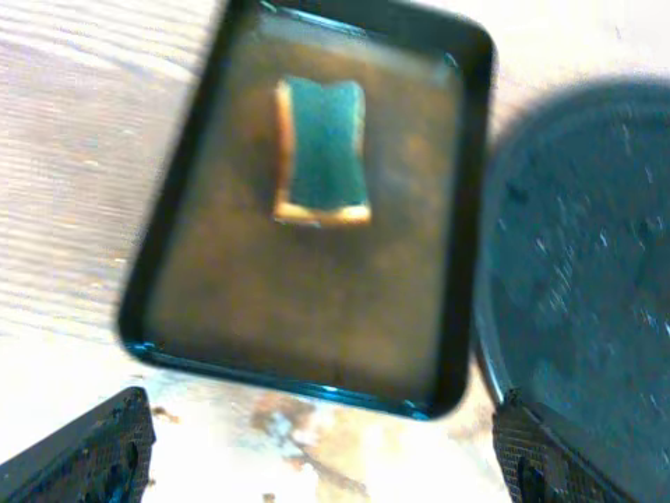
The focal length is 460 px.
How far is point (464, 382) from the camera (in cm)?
24.6
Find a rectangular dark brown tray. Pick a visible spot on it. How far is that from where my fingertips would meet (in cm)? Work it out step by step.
Where the fingertips would meet: pixel (320, 413), depth ≈ 9.5 cm
Rectangular dark brown tray: pixel (292, 308), depth ≈ 27.2 cm
Forward = object depth − fingertip depth = 27.2 − 9.5 = 17.7 cm
Right of the fingertips ≈ -1.9 cm
Down from the fingertips ≈ -0.1 cm
Distance = √(forward² + right² + down²) = √(17.7² + (-1.9)² + (-0.1)²) = 17.8 cm
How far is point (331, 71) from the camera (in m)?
0.326
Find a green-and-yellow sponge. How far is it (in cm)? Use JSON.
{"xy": [324, 166], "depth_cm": 27.2}
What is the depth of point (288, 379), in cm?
26.0
